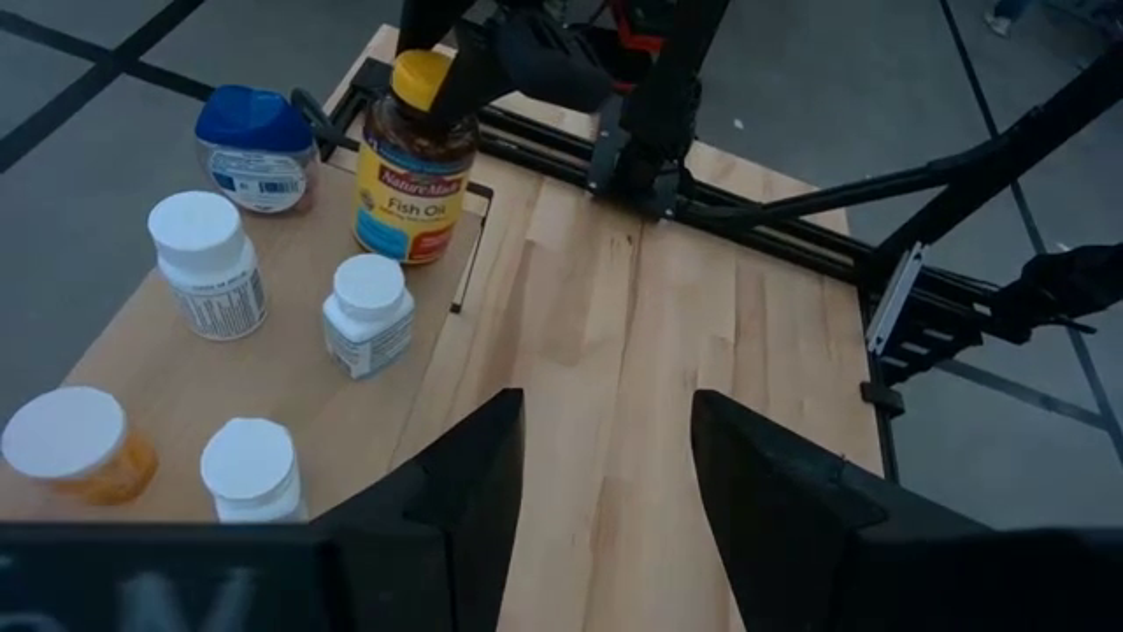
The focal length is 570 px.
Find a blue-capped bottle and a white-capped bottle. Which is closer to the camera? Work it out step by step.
Blue-capped bottle: pixel (258, 157), depth ≈ 37.7 cm
White-capped bottle: pixel (369, 306), depth ≈ 32.2 cm
Comparison: 32.2 < 37.7
Closer: white-capped bottle
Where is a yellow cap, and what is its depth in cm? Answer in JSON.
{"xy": [418, 64], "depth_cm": 32.7}
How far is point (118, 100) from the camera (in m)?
1.622
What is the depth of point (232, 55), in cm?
184.4
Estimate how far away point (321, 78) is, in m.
1.907
